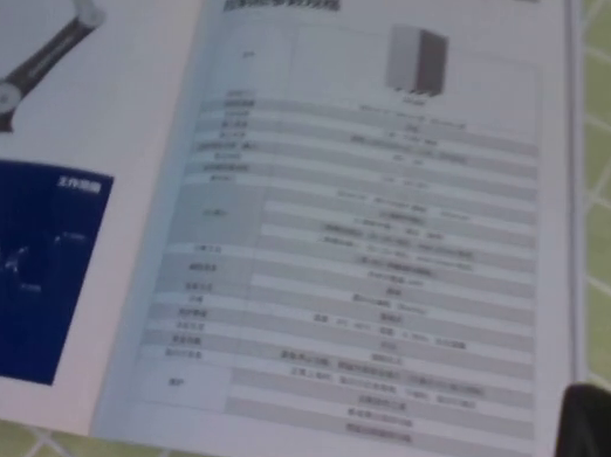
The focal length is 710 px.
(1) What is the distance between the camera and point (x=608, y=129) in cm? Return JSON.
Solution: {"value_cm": 35.8}
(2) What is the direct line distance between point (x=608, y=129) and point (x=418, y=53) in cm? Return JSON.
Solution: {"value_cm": 10.4}
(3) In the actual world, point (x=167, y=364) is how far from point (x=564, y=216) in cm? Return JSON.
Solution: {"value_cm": 19.7}
